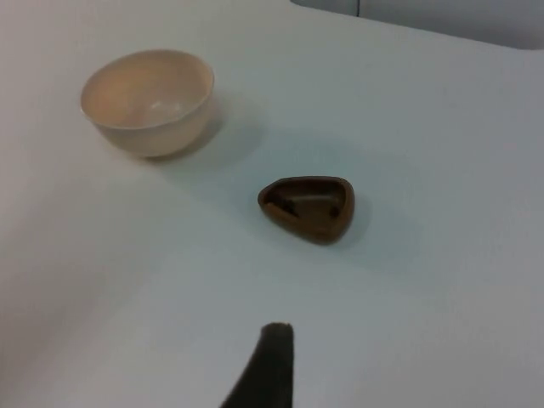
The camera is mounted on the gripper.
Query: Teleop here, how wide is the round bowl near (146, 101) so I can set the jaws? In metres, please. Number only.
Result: 0.139
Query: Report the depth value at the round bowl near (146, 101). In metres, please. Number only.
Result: 0.629
